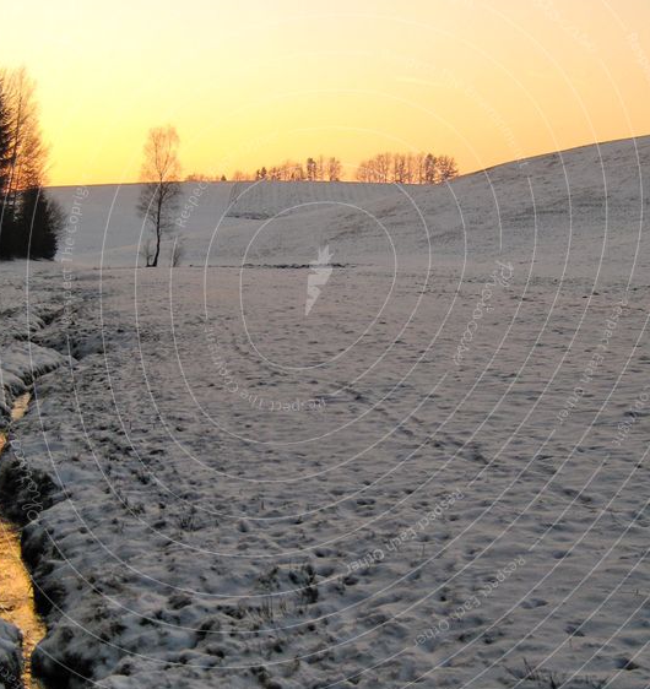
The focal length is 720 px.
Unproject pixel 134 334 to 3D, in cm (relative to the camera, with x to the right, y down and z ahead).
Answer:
(-577, -32, 2167)

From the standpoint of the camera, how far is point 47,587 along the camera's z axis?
8.54 metres

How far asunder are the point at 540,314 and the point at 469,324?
8.99 ft

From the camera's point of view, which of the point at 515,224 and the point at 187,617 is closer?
the point at 187,617

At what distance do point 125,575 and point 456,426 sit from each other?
639 centimetres

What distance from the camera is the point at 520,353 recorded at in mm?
17403

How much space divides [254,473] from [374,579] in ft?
11.7

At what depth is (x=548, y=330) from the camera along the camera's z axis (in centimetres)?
1986

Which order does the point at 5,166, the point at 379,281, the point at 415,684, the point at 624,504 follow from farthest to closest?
the point at 5,166 → the point at 379,281 → the point at 624,504 → the point at 415,684

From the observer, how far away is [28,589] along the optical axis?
872 centimetres

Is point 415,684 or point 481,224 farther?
point 481,224

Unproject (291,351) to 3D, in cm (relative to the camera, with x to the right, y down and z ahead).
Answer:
(-88, 17, 1875)

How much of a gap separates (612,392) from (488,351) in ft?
14.4

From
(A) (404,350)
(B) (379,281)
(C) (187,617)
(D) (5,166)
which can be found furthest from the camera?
(D) (5,166)

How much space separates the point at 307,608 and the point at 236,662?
3.26 ft

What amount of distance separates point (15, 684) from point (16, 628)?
3.06ft

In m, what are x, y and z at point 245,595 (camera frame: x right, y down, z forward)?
(-0.84, 2.66, 7.76)

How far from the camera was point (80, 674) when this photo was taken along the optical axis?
6.99m

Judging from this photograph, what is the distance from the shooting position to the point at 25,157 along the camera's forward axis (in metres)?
56.2

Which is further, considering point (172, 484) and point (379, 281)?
point (379, 281)

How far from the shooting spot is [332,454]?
1171 centimetres

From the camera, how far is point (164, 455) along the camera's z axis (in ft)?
38.7

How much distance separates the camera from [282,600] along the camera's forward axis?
7659mm
